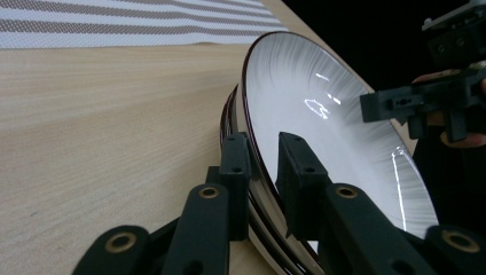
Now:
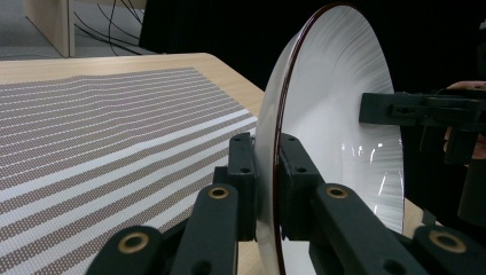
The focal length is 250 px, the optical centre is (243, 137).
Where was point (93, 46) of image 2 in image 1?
out of view
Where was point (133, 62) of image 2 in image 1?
out of view
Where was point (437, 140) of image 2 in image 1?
moved
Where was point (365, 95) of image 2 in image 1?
moved
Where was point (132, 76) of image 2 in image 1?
out of view
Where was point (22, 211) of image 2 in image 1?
out of view
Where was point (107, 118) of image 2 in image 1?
out of view
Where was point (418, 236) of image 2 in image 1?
on the gripper
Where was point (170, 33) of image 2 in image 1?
out of view
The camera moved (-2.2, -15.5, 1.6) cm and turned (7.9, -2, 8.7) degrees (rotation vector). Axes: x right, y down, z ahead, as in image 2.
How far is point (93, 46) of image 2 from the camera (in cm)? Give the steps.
Match in image 1: out of view, so can't triangulate
Depth by eye ≈ 169.2 cm
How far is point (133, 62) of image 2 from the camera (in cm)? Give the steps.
Match in image 1: out of view, so can't triangulate
Depth by eye ≈ 44.1 cm
